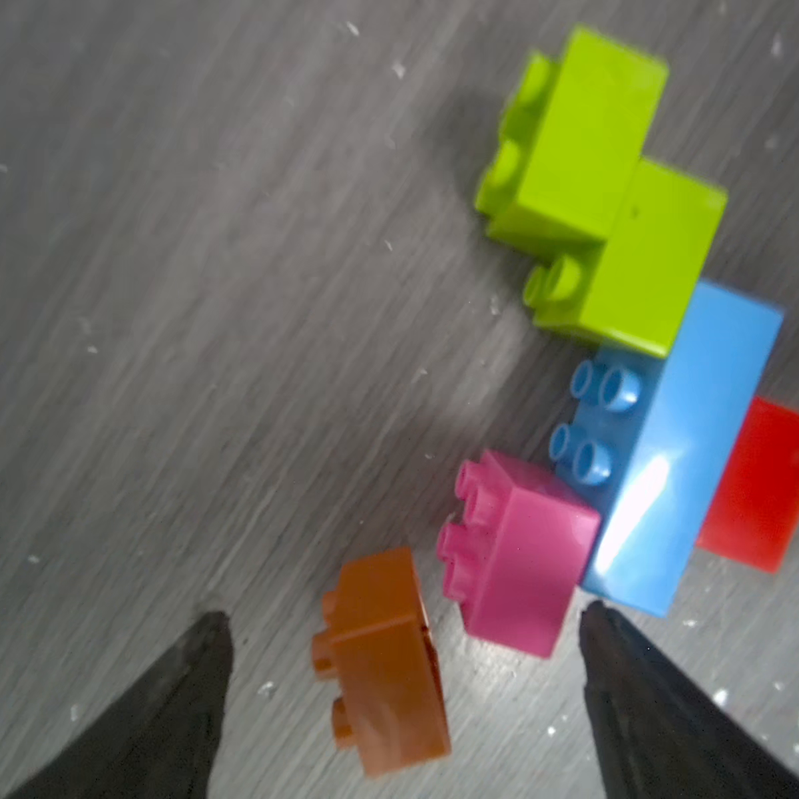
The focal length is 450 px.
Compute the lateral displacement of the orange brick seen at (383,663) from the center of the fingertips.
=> left by 0.3 cm
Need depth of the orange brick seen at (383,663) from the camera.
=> 8.9 cm
